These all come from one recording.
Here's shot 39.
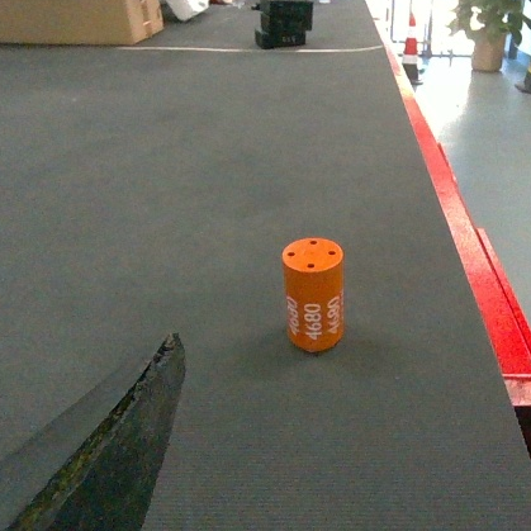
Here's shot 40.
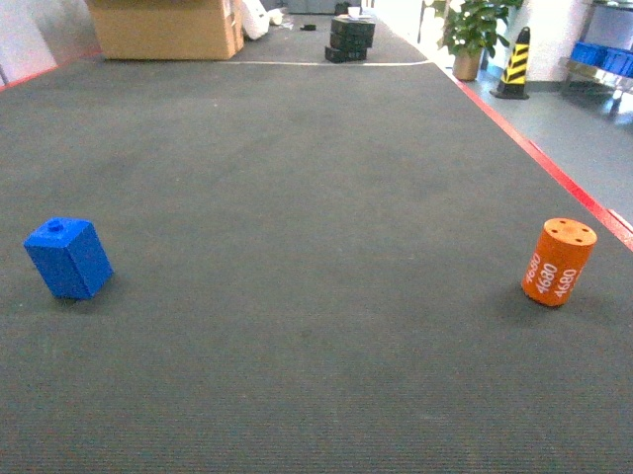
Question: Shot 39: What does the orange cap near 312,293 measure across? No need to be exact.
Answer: That'd be about 0.04 meters.

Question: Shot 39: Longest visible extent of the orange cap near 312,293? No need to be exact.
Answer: 0.09 meters or so.

